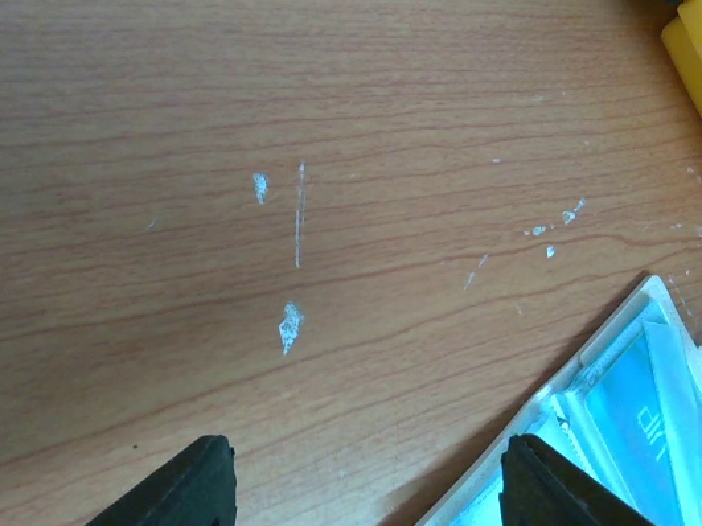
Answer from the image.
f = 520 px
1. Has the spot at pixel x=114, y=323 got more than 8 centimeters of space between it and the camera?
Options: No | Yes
Yes
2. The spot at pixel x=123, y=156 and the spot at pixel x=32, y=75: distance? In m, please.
0.026 meters
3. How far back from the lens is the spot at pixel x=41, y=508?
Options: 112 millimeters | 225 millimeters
112 millimeters
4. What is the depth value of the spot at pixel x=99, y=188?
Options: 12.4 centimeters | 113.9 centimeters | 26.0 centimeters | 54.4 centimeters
12.4 centimeters
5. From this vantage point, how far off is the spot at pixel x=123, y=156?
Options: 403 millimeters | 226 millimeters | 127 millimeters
127 millimeters
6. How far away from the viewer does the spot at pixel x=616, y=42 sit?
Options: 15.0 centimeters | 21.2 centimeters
21.2 centimeters
